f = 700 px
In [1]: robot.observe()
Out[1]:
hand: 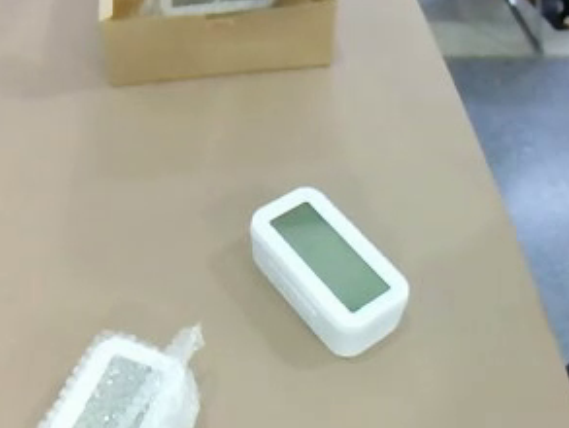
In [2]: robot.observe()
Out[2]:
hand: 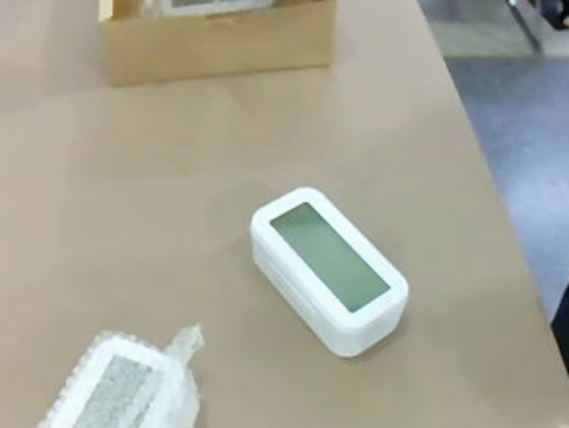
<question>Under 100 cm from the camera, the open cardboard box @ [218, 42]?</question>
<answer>Yep</answer>
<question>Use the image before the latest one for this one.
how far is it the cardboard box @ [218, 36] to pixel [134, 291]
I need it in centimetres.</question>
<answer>28.5 cm</answer>
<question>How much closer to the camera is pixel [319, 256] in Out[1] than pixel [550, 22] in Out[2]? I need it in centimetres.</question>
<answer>183.8 cm</answer>
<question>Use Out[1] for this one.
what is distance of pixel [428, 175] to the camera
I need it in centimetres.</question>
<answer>67.0 cm</answer>
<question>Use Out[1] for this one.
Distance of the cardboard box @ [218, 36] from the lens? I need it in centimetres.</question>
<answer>71.6 cm</answer>
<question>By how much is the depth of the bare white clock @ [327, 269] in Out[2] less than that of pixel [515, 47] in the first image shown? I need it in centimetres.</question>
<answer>176.2 cm</answer>
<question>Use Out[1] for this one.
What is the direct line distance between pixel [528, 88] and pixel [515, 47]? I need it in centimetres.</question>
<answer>21.5 cm</answer>
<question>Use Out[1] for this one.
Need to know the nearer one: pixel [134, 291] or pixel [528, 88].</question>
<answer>Pixel [134, 291]</answer>
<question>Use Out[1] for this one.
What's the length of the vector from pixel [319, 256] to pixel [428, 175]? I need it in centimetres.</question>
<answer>17.5 cm</answer>
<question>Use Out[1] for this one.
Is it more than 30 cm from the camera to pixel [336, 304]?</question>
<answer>Yep</answer>
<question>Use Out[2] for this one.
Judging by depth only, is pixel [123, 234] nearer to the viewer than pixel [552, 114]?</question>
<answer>Yep</answer>
